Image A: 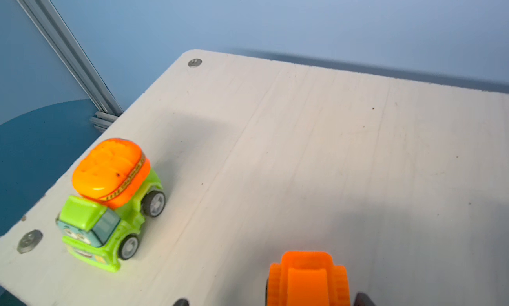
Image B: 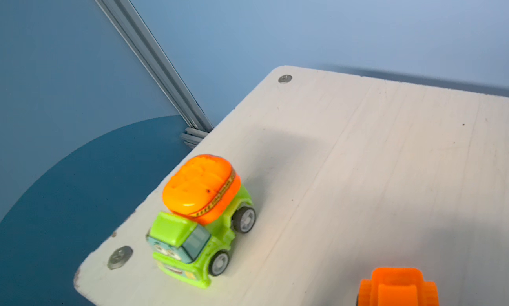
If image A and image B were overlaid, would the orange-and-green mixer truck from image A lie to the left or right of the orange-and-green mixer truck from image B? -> Left.
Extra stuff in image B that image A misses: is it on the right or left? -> Left.
